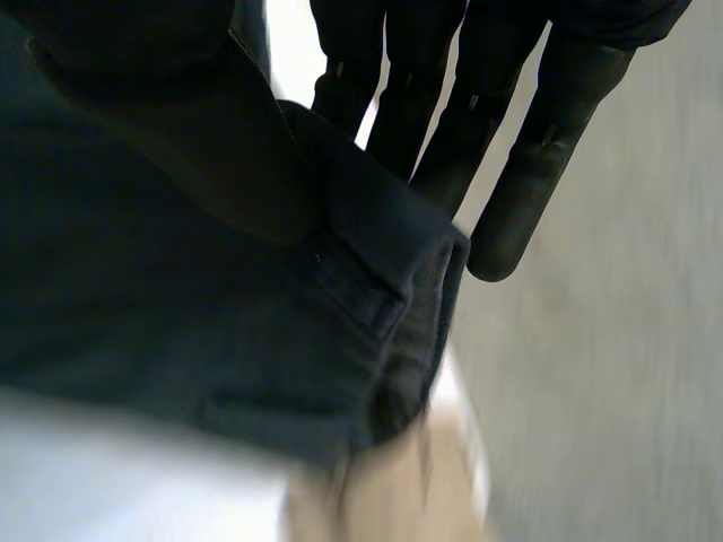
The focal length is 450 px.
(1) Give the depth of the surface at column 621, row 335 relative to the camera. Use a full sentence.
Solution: The picture puts the surface at column 621, row 335 at a depth of 552 mm.
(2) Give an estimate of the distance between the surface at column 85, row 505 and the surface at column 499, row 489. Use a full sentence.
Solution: In the real scene, the surface at column 85, row 505 and the surface at column 499, row 489 are separated by 604 mm, point to point.
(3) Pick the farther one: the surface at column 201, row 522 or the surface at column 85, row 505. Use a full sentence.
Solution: From the camera's viewpoint, the farther of the surface at column 201, row 522 and the surface at column 85, row 505 is the surface at column 201, row 522.
